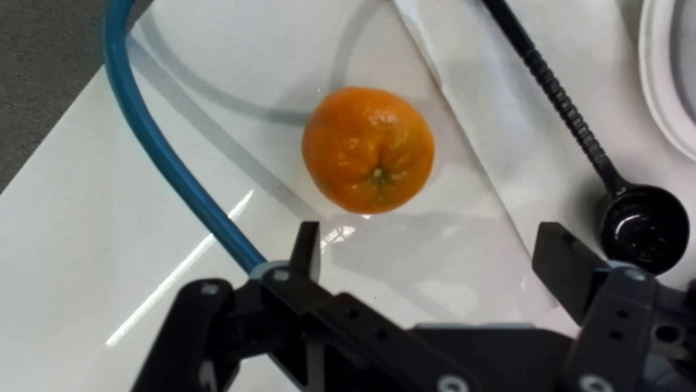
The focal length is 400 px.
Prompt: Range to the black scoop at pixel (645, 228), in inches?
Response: about 7.4 inches

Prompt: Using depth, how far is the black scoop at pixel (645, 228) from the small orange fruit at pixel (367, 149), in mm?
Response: about 141 millimeters

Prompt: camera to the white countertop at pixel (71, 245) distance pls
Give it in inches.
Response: about 7.8 inches

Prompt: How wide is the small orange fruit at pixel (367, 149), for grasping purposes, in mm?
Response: about 55 millimeters

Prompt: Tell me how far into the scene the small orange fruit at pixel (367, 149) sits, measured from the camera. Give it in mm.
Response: about 154 millimeters

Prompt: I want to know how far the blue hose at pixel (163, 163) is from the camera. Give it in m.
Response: about 0.137 meters

